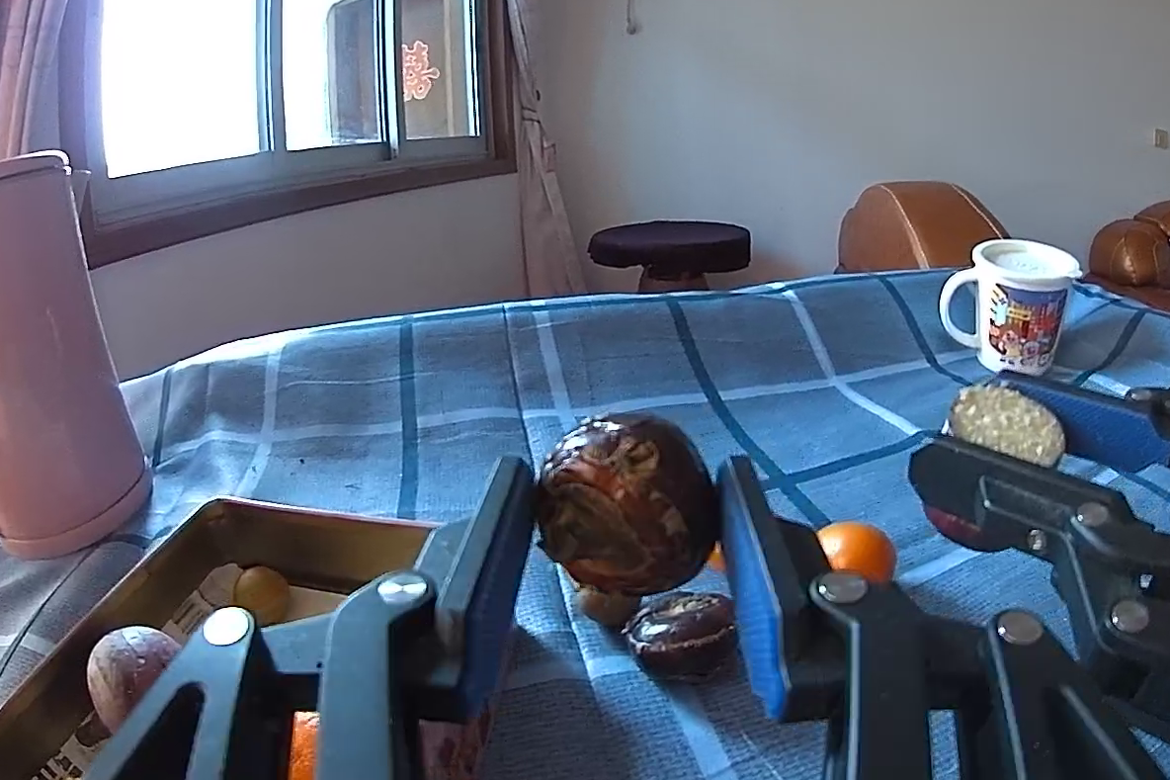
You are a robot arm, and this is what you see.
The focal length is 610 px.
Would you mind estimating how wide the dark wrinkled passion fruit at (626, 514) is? 3.6 cm
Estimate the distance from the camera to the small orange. 21.7 cm
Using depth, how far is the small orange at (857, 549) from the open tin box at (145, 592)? 29.3 cm
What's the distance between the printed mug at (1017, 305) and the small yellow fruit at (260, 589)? 52.4 cm
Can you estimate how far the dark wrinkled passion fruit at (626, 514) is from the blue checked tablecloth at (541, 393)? 30.5 cm
